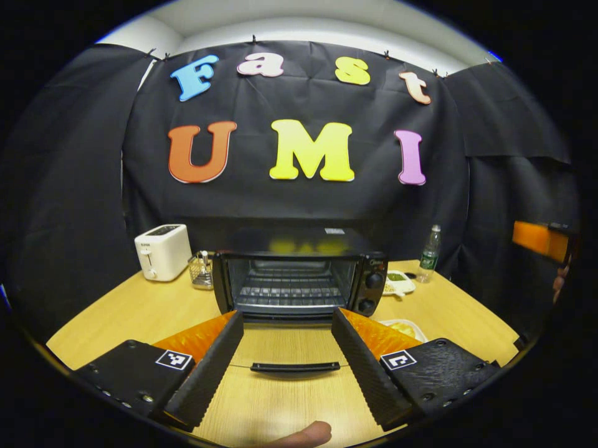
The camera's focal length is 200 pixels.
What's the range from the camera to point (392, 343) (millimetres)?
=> 83
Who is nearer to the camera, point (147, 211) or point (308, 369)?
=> point (308, 369)
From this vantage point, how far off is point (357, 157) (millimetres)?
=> 714
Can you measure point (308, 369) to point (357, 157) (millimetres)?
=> 760
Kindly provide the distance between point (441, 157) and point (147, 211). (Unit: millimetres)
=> 1342
